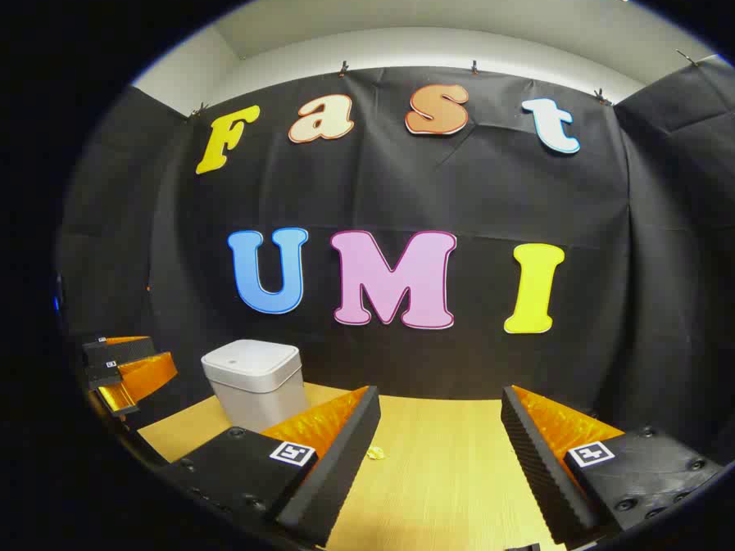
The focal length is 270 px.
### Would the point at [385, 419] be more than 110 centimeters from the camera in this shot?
nope

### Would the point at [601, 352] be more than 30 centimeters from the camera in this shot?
yep

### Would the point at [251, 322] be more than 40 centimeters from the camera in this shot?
yep

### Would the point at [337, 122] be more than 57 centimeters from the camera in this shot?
yep

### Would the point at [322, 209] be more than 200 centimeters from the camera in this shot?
nope

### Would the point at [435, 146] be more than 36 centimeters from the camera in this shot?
yep

